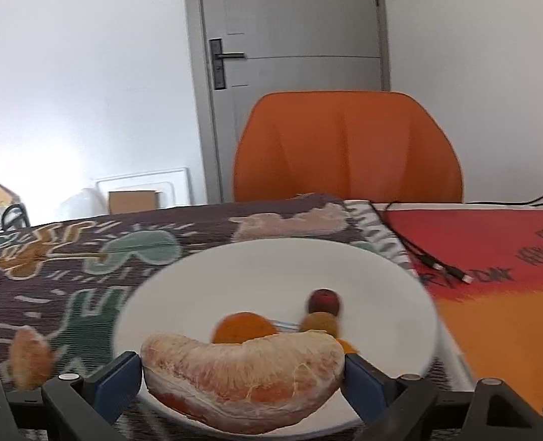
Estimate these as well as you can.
Along the viewing direction, how far away is the surface at (284, 292)? Round it. Reply in plain English. Answer: Roughly 29 centimetres from the viewpoint.
Give the 3D distance separating the surface at (320, 384) and the surface at (271, 48). Round it. Reply in plain English. Answer: Around 163 centimetres, point to point.
What distance separates the surface at (74, 176) from the camera? Round it. Reply in plain English. Answer: Approximately 166 centimetres.
Given the surface at (84, 271) and the surface at (320, 384), return the one closer to the camera. Reply in plain English. Answer: That's the surface at (320, 384).
I want to know how far the surface at (74, 176) is from the surface at (479, 125). Round it. Reply in plain English. Answer: About 172 centimetres.
What depth would a depth sensor at the camera report for the surface at (479, 125)? Round it. Reply in plain English. Answer: Somewhere near 97 centimetres.
I'm checking: the surface at (141, 327) further than 14 centimetres from the camera? Answer: Yes
